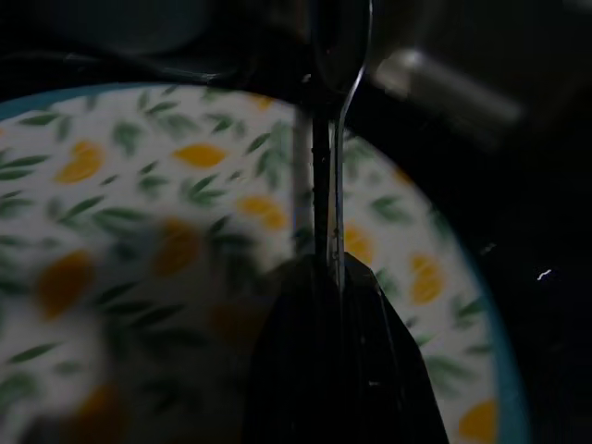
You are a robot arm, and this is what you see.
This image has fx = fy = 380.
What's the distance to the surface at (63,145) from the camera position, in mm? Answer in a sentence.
The z-distance from the camera to the surface at (63,145) is 150 millimetres.
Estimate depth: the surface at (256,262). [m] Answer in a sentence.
The camera is separated from the surface at (256,262) by 0.131 metres.
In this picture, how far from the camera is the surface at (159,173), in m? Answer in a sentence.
The surface at (159,173) is at a depth of 0.151 metres.
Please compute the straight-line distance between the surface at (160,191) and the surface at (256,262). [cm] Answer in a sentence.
A string stretched from the surface at (160,191) to the surface at (256,262) would measure 4.9 centimetres.
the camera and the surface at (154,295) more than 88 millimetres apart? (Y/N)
Y.
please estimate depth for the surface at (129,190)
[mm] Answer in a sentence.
In this image, the depth of the surface at (129,190) is roughly 144 millimetres.
